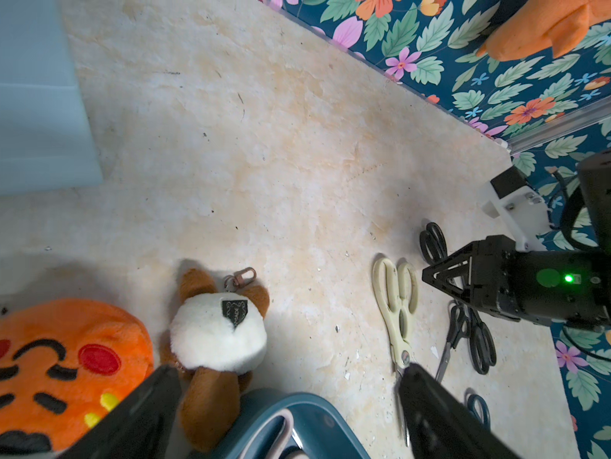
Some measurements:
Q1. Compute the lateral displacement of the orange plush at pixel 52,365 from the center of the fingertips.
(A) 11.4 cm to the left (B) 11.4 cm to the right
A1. A

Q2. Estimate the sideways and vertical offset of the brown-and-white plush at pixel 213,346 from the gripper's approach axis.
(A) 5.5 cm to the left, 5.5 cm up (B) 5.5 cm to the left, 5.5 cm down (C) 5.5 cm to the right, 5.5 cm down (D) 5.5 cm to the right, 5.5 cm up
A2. B

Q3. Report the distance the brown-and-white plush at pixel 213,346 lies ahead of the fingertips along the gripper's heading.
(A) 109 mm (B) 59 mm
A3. B

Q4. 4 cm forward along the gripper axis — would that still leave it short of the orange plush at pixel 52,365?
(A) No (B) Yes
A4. A

